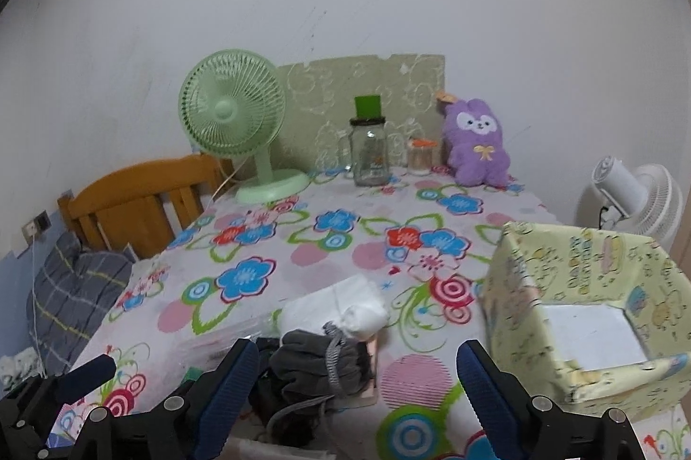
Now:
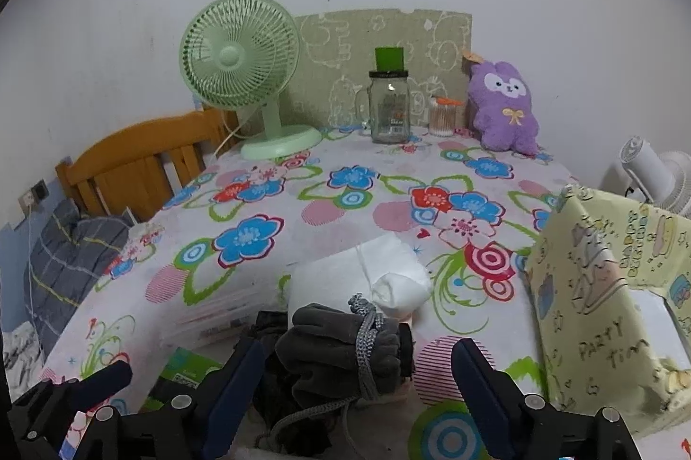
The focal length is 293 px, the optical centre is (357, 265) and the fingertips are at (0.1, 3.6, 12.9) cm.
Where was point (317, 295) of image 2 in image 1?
[301, 324]
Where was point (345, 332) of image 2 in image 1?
[319, 348]
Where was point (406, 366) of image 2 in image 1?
[364, 372]
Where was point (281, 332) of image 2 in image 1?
[274, 351]
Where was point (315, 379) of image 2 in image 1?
[298, 382]
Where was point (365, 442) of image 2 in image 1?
[341, 437]
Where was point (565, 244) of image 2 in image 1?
[502, 274]
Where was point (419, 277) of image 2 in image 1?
[377, 308]
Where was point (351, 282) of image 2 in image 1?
[326, 313]
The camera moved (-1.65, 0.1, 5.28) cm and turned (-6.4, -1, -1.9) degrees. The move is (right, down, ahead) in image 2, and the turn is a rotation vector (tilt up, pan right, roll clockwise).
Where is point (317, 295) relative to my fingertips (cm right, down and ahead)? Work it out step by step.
In image 1: (301, 324)
Lens distortion: too large to triangulate
Estimated depth ≈ 17.1 cm
Right of the camera = (x − centre x) × depth ÷ focal length = (317 − 357) × 17.1 ÷ 293 = -2.3 cm
Down from the camera = (y − centre y) × depth ÷ focal length = (295 − 265) × 17.1 ÷ 293 = 1.8 cm
Offset = (right, down, depth) − fingertips = (-2.3, 1.8, 17.1) − (0.1, 3.6, 12.9) = (-2.4, -1.8, 4.2) cm
Between the fingers? no
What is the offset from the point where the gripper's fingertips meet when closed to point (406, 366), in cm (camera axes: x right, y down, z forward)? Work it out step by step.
In image 1: (364, 372)
Lens distortion: small
Corrected for the turn = (364, 372) rotated by (6.4, 1, 1.9) degrees = (366, 337)
Parallax in x = 366 − 406 = -40 px
Pixels from centre = 366 − 357 = 9 px
Depth = (focal length × move right − pixels from centre × move ahead) ÷ parallax = (293 × (-1.65) − 9 × 5.28) ÷ (-40) = (-483.45 − 47.52) ÷ (-40) = -530.97 ÷ (-40) = 13.3 cm
Right of the camera ≈ 2.3 cm
Down from the camera ≈ 4.8 cm
Offset = (right, down, depth) − fingertips = (2.3, 4.8, 13.3) − (0.1, 3.6, 12.9) = (2.2, 1.2, 0.4) cm
Between the fingers? maybe
